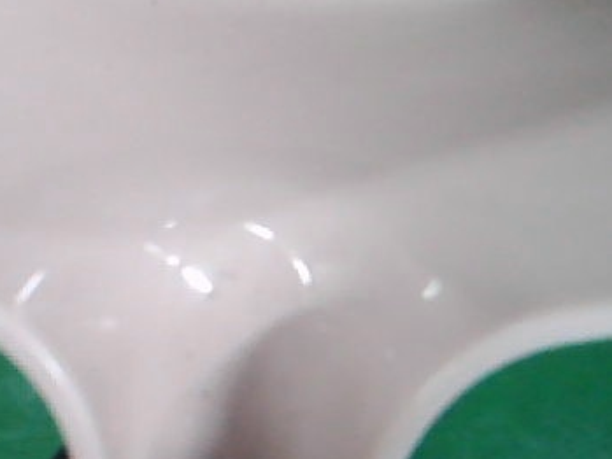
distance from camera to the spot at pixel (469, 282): 5 in
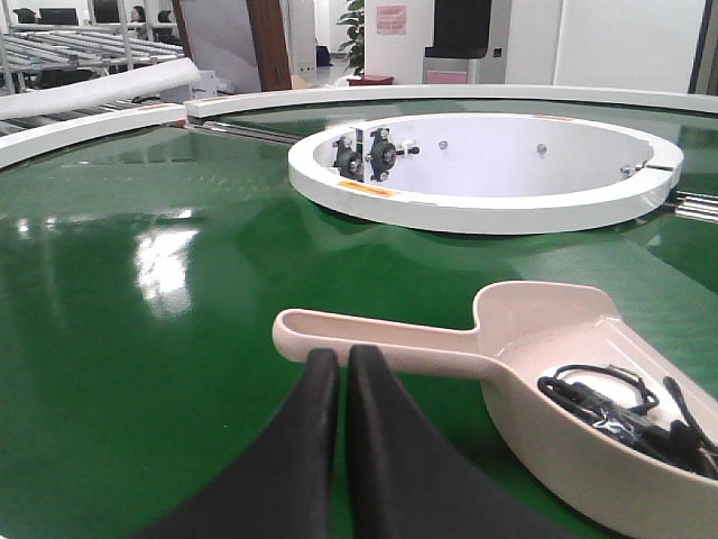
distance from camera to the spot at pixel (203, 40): 83 in
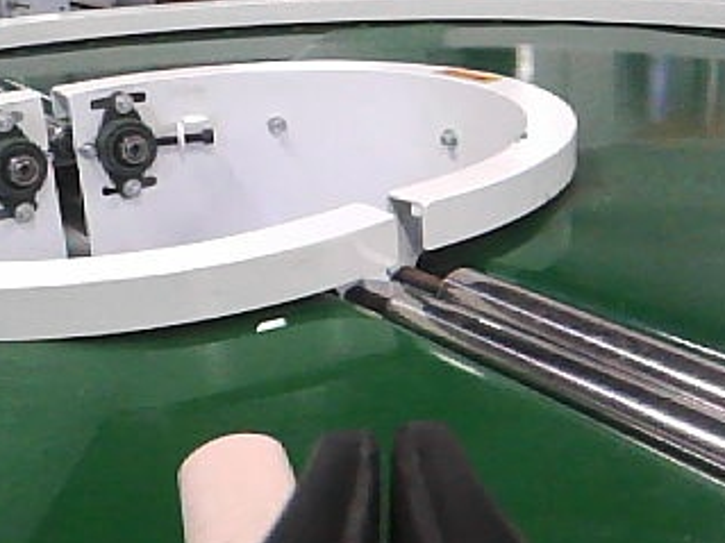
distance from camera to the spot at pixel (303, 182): 45 in
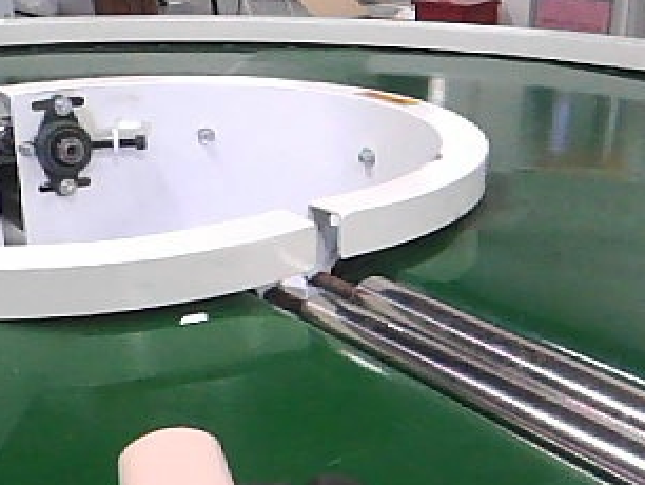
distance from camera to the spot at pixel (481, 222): 32 in
